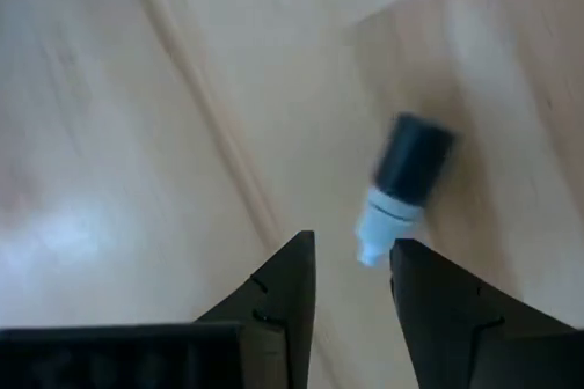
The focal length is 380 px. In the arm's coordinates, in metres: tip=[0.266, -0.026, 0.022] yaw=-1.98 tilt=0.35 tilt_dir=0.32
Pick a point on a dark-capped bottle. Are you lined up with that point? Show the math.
Dark-capped bottle: pixel (404, 186)
Where the gripper would land: (362, 241)
Offset right in the image ≈ 0.013 m
Offset up in the image ≈ 0.019 m
Image right, in the arm's axes = (cos(yaw), sin(yaw)) = (cos(-1.98), sin(-1.98)) = (-0.398, -0.917)
Image up, in the arm's axes = (-sin(yaw), cos(yaw)) = (0.917, -0.398)
Move = offset right × image right + offset up × image up = 0.013 × (-0.398, -0.917) + 0.019 × (0.917, -0.398) = (0.012, -0.019) m
New position = tip + move = (0.266, -0.026) + (0.012, -0.019) = (0.278, -0.045) m
Length of the move = √(0.012² + (-0.019)²) = 0.022 m
Lined up (within 0.02 m)? 0.022 ≥ 0.02, so no
